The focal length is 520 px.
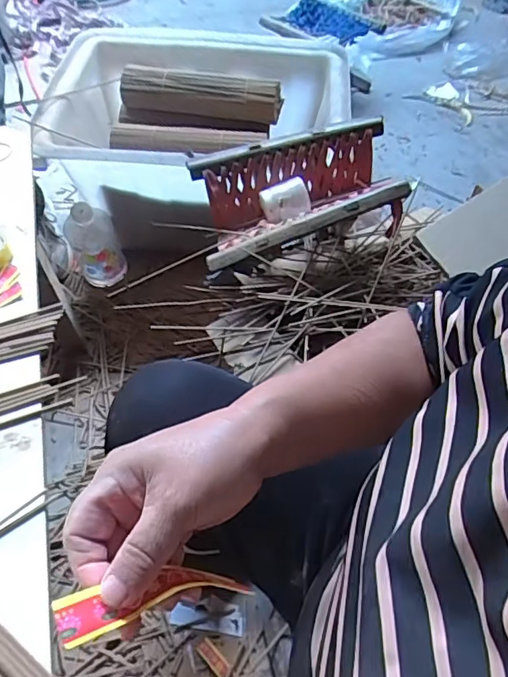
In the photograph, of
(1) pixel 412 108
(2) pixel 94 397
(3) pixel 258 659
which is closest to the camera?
(3) pixel 258 659

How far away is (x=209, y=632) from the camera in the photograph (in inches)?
29.30

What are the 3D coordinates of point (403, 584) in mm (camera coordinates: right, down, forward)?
(66, 108, 228)

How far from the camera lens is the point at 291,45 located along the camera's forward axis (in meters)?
1.095

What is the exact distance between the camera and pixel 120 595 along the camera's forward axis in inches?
9.36

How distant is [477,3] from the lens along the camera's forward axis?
1.922 m

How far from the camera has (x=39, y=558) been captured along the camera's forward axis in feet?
1.310

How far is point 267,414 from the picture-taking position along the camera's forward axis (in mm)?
287

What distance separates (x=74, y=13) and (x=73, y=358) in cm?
140.3

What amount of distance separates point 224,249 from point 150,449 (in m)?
0.534

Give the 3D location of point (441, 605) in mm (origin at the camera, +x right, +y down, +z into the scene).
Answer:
(79, 113, 218)

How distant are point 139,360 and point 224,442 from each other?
766 mm

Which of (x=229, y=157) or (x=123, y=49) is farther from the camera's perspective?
(x=123, y=49)

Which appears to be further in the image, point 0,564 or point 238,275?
point 238,275

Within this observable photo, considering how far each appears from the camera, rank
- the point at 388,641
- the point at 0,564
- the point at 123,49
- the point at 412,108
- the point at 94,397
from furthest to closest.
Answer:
1. the point at 412,108
2. the point at 123,49
3. the point at 94,397
4. the point at 0,564
5. the point at 388,641

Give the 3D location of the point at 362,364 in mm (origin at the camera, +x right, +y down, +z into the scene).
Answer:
(71, 17, 340)

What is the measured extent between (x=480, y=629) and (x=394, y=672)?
0.130ft

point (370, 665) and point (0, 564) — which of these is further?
point (0, 564)

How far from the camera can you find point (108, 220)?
1.047 meters

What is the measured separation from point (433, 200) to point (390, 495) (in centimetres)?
116.3

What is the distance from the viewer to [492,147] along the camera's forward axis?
142.9 centimetres

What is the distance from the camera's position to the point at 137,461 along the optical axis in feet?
0.854

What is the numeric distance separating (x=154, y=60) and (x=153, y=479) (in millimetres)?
1103
